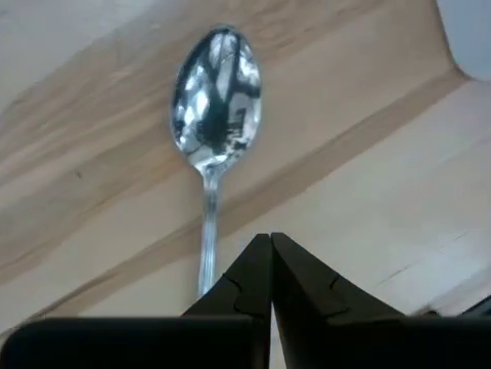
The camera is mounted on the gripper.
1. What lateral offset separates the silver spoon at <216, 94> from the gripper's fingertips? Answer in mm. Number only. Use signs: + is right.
-21
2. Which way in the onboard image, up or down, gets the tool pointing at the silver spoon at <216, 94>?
up
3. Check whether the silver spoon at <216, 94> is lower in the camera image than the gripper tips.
no
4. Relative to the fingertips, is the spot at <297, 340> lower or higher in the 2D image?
lower
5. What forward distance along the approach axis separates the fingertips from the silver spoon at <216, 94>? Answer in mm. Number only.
44
